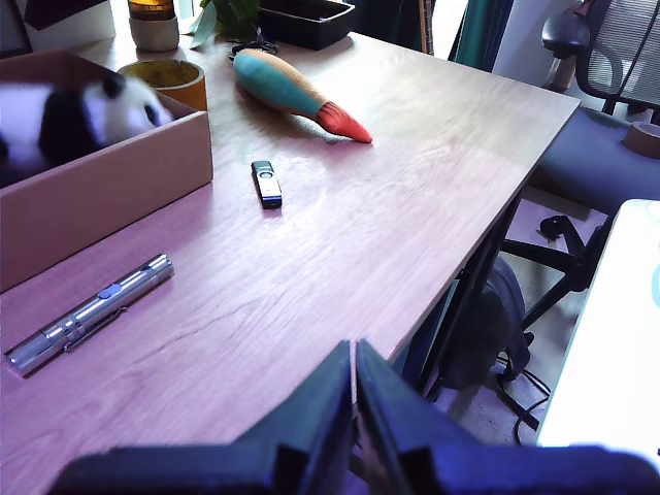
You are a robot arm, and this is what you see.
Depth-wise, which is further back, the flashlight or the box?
the box

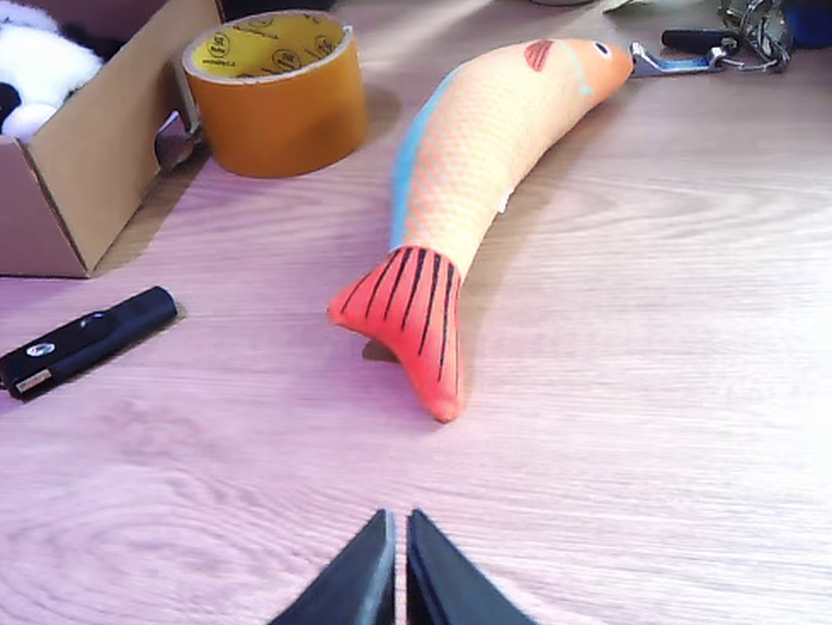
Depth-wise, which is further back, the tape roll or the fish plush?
the tape roll

